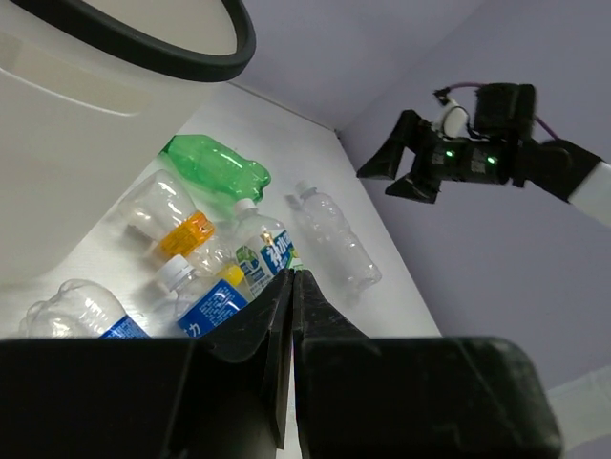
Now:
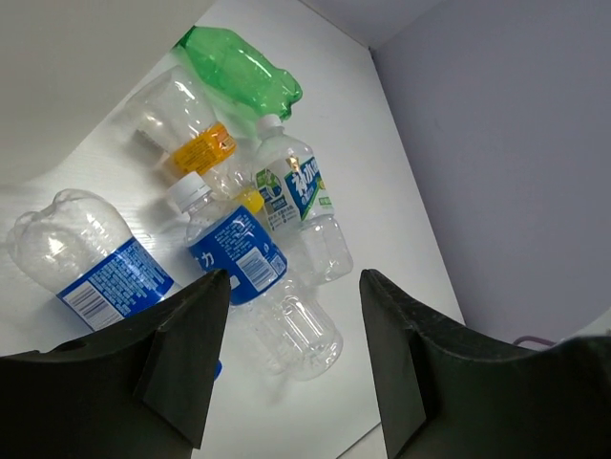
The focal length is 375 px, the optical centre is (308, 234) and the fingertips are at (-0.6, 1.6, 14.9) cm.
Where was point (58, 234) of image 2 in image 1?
[62, 319]
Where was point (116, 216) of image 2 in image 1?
[112, 299]
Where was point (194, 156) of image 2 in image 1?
[178, 241]
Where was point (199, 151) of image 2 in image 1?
[182, 237]
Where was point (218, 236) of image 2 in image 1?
[202, 308]
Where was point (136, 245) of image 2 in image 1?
[130, 321]
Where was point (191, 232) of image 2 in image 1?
[179, 308]
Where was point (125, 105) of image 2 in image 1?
[118, 206]
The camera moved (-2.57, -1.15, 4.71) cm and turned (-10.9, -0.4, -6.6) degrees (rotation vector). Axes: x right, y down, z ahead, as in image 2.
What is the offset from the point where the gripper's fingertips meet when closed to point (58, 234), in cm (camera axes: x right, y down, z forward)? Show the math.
Same point in image 1: (62, 319)
Lens distortion: small
With the camera's turn undone = (62, 319) rotated by (10.9, 0.4, 6.6) degrees = (66, 218)
Shift in y = 218 - 234 = -16 px
Pixels from centre = 218 - 234 = -16 px
Depth = (focal length * move down - pixels from centre * move ahead) / shift = (375 * (-1.15) - (-16) * 4.71) / (-16) = (-431.25 - (-75.36)) / (-16) = -355.89 / (-16) = 22.2 cm
Right of the camera ~ -15.0 cm
Down from the camera ~ 0.0 cm
From the fingertips = (right, down, depth) - fingertips = (-15.0, 0.0, 22.2) - (-0.6, 1.6, 14.9) = (-14.4, -1.6, 7.3) cm
Between the fingers? no
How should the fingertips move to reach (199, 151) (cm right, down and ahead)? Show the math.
Same point in image 1: (182, 237)
Lens distortion: small
With the camera's turn undone = (182, 237) rotated by (10.9, 0.4, 6.6) degrees = (187, 150)
Shift in x = 187 - 199 = -12 px
Pixels from centre = 187 - 308 = -121 px
Depth = (focal length * move right - pixels from centre * move ahead) / shift = (375 * (-2.57) - (-121) * 4.71) / (-12) = (-963.75 - (-569.91)) / (-12) = -393.84 / (-12) = 32.8 cm
Right of the camera = (x - centre x) * depth / focal length = (199 - 308) * 32.8 / 375 = -9.5 cm
Down from the camera = (y - centre y) * depth / focal length = (151 - 234) * 32.8 / 375 = -7.3 cm
From the fingertips = (right, down, depth) - fingertips = (-9.5, -7.3, 32.8) - (-0.6, 1.6, 14.9) = (-8.9, -8.9, 17.9) cm
Between the fingers? no
